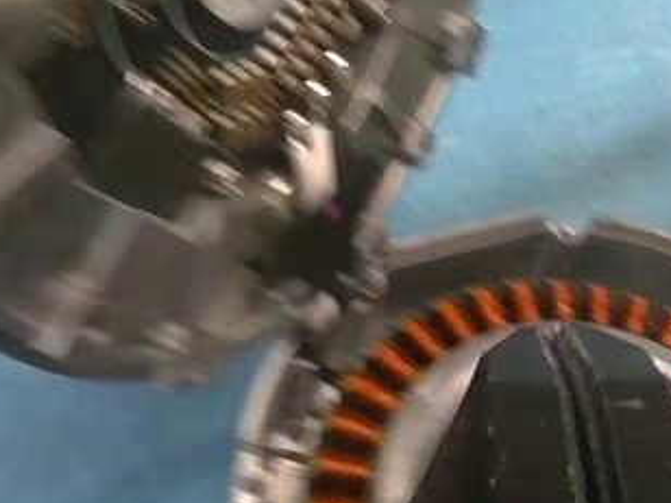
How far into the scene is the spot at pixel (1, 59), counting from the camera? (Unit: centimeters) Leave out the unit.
6.9

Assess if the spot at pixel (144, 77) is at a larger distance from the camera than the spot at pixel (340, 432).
No.

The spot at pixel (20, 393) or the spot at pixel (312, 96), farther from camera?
spot at pixel (20, 393)

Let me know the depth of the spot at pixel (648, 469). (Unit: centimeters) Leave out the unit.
6.5

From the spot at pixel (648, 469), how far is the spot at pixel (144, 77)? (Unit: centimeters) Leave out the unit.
5.8

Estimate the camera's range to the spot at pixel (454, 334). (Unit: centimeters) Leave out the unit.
12.5

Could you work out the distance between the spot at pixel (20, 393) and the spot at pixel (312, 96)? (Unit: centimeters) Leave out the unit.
7.1

